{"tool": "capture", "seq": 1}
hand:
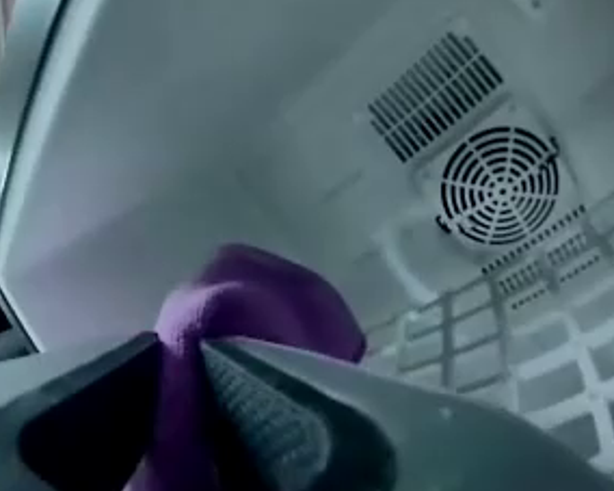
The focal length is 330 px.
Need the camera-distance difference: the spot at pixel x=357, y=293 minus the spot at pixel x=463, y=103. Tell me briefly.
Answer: Looks like 9.8 cm.
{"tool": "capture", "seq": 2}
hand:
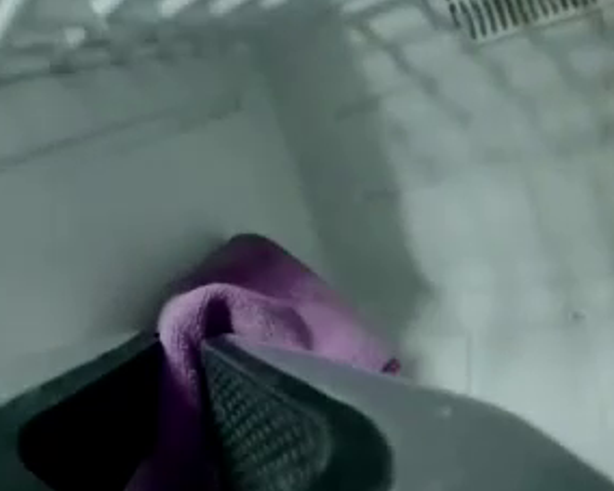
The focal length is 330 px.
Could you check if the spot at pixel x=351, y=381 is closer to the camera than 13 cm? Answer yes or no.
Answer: Yes.
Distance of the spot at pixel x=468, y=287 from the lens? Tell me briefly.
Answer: Roughly 24.4 cm from the viewpoint.
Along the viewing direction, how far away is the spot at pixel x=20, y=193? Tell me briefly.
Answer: Estimated at 8.1 cm.
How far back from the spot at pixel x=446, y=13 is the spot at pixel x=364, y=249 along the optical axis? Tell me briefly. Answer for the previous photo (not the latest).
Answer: Roughly 10.2 cm farther from the camera.
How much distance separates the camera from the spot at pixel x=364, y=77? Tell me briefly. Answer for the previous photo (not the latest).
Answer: Around 22.5 cm.
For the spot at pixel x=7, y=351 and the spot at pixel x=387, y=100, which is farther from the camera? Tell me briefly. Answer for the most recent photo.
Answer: The spot at pixel x=387, y=100.
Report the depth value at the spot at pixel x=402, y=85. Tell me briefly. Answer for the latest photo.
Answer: Somewhere near 19.0 cm.
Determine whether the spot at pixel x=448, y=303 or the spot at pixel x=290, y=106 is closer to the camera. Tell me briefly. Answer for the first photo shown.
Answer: The spot at pixel x=290, y=106 is nearer the lens.
